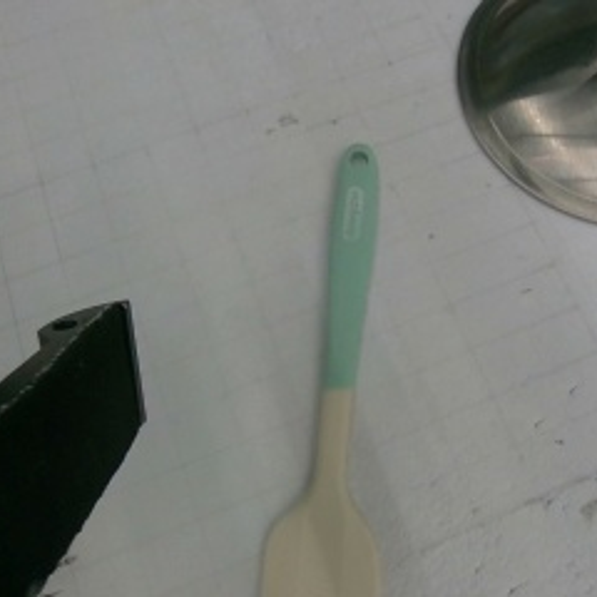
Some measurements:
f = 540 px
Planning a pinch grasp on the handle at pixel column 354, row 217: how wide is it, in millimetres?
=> Around 17 millimetres across.
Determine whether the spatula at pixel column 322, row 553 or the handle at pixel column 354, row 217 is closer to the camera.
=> the spatula
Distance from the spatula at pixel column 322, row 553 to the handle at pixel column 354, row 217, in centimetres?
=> Roughly 13.1 centimetres in a straight line.
